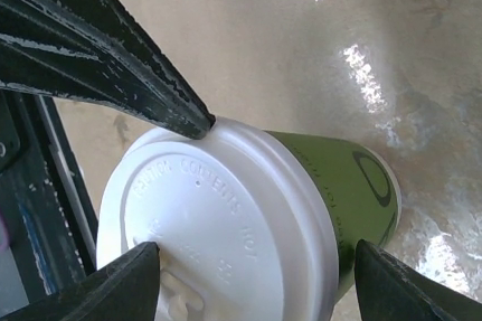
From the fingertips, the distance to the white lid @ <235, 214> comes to 32 millimeters.
